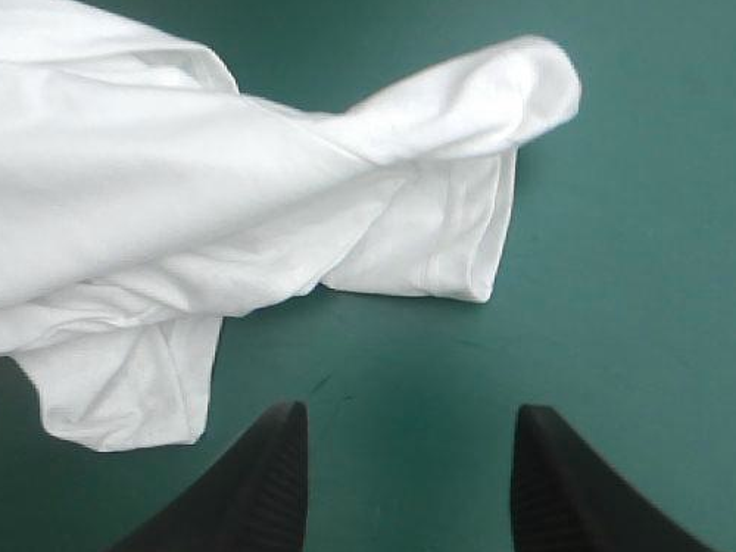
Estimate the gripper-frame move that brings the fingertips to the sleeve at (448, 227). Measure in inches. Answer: Move 0.7 in right, 0.9 in down and 7.7 in forward.
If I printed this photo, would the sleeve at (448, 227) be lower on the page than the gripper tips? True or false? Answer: False.
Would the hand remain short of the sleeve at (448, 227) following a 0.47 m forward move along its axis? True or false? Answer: False
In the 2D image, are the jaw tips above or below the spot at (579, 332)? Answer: The jaw tips appear below the spot at (579, 332) in the 2D image.
